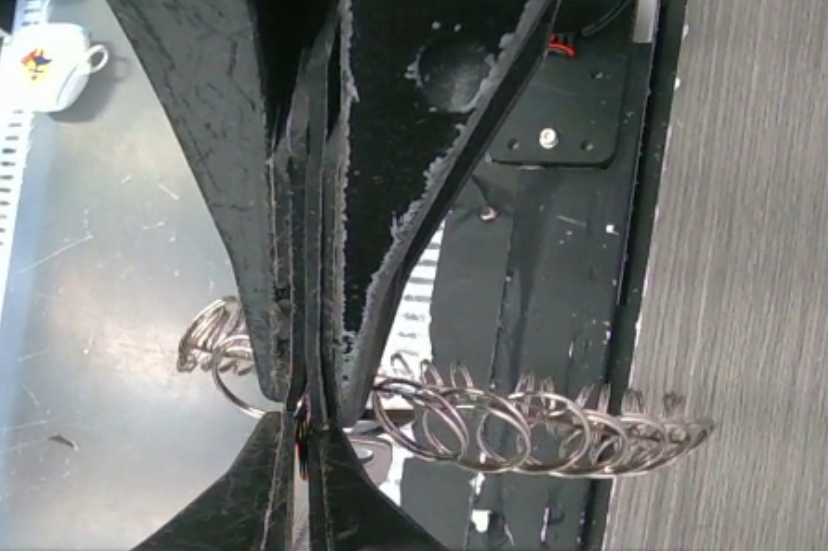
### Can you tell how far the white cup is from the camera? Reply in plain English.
Around 54.5cm.

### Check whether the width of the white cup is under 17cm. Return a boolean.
True

